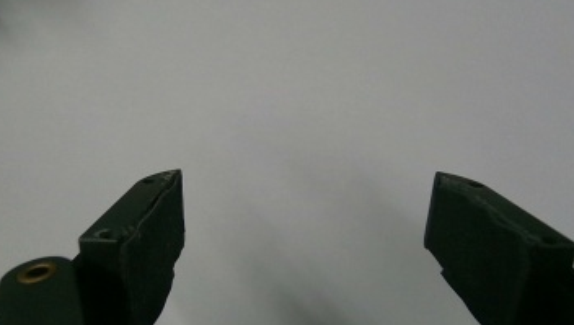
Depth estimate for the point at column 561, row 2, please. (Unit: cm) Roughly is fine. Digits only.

25

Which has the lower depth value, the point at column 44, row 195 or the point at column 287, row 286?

point at column 287, row 286

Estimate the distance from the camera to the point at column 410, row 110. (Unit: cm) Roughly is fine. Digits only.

21

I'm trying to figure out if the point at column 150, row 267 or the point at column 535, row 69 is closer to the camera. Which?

point at column 150, row 267

